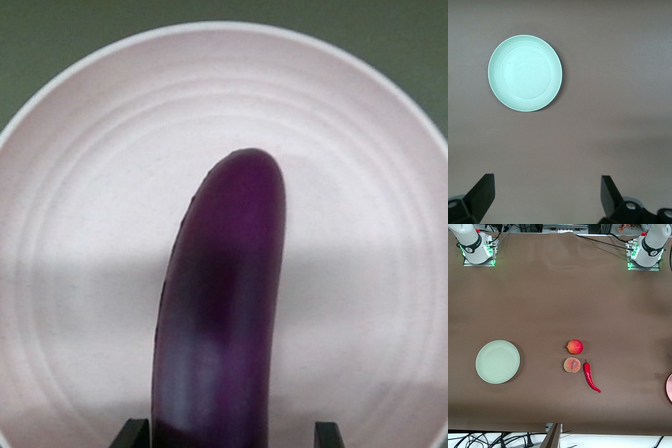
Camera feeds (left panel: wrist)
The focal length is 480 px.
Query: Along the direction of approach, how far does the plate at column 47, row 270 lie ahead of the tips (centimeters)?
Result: 3.2 centimeters.
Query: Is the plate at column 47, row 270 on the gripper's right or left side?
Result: Left.
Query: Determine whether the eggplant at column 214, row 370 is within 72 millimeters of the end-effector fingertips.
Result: Yes.
